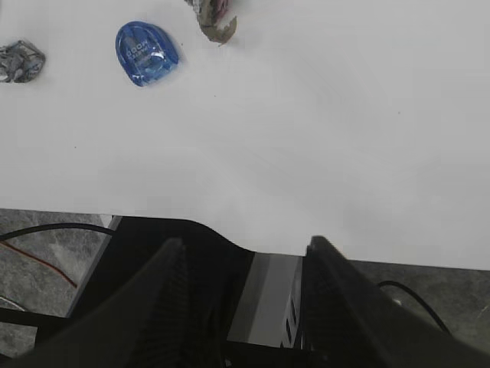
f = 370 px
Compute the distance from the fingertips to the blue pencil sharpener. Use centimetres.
Distance is 18.6 cm.
